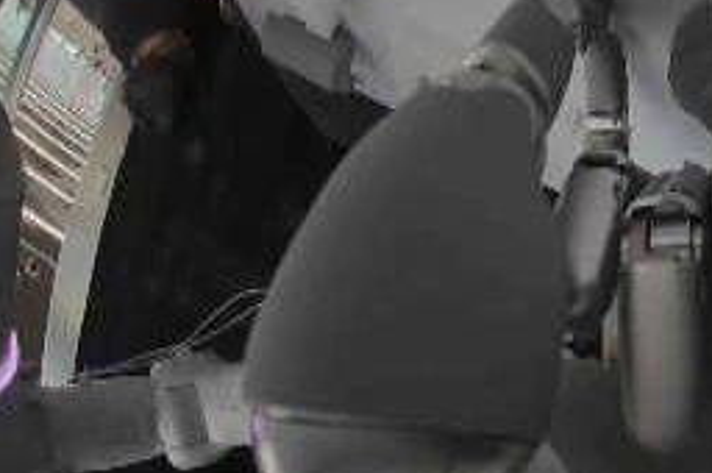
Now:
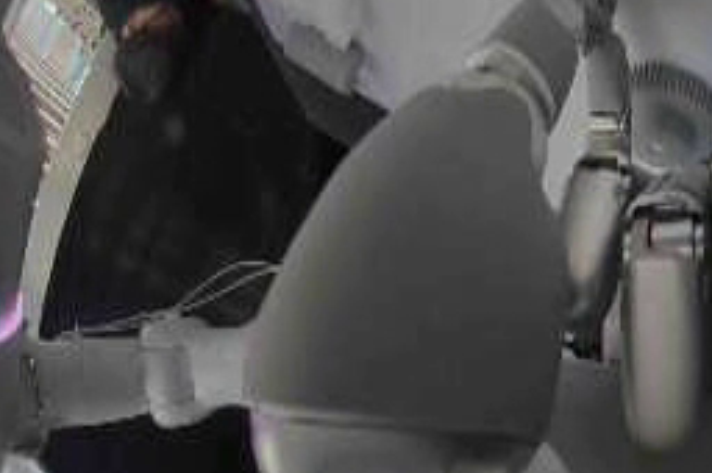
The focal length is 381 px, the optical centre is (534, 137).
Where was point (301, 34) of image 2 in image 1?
[280, 27]
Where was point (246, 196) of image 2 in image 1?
[268, 214]
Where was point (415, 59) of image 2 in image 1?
[411, 37]
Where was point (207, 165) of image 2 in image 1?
[227, 187]
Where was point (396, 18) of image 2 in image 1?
out of view
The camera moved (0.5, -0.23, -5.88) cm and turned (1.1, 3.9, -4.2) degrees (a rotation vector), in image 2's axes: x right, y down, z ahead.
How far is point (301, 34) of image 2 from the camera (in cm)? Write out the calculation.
Same point in image 1: (280, 27)
Lens distortion: too large to triangulate
Estimated depth: about 25.7 cm
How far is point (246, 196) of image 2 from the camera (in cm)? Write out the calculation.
Same point in image 1: (268, 214)
Lens distortion: too large to triangulate
Estimated depth: about 120.3 cm
